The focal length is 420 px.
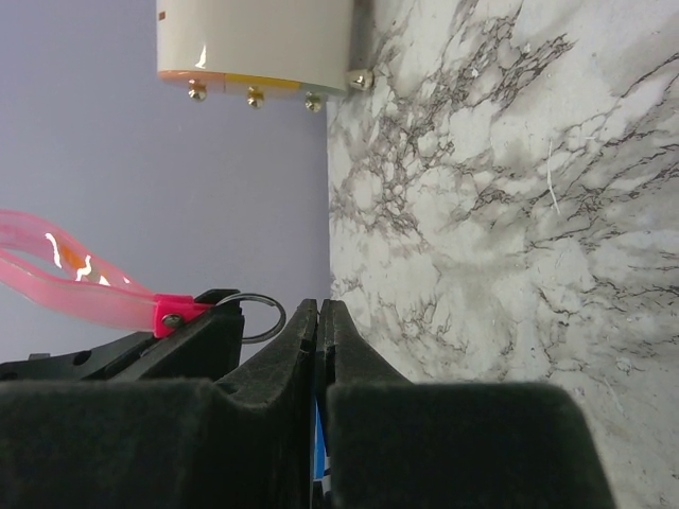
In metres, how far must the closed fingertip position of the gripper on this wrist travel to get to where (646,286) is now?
0.143

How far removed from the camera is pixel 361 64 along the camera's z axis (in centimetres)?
54.8

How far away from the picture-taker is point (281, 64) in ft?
1.456

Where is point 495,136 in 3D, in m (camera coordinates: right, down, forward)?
(0.104, -0.081, 0.280)

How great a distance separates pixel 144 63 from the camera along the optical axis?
0.702 meters

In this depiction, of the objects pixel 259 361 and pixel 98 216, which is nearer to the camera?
pixel 259 361

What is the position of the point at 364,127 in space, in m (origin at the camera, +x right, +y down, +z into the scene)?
(0.030, -0.168, 0.545)

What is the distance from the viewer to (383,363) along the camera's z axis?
3.51 inches

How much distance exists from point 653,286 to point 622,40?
112mm

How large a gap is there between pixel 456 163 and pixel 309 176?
478mm

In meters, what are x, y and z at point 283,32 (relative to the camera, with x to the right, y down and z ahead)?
(-0.061, -0.236, 0.437)

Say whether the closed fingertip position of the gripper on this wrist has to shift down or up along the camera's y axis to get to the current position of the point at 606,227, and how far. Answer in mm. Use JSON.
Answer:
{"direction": "up", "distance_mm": 32}

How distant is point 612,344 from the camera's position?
0.196 metres

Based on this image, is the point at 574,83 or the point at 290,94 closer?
the point at 574,83

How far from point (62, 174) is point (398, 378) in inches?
30.28

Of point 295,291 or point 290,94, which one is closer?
point 290,94

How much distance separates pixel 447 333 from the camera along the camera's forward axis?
349mm

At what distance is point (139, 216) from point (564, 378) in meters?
0.679

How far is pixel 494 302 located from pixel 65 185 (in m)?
0.694

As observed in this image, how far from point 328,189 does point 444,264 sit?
0.430m

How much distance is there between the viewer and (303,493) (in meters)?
0.077

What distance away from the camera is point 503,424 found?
0.033m

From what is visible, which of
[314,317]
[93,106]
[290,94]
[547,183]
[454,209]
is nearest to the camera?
[314,317]

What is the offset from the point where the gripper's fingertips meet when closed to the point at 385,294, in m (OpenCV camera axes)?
(0.058, 0.025, 0.336)

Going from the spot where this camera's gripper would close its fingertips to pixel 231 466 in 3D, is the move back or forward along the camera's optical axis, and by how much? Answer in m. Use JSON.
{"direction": "back", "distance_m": 0.114}

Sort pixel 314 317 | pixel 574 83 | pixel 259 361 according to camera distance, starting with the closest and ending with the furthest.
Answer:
pixel 259 361, pixel 314 317, pixel 574 83

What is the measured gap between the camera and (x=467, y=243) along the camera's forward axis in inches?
12.42
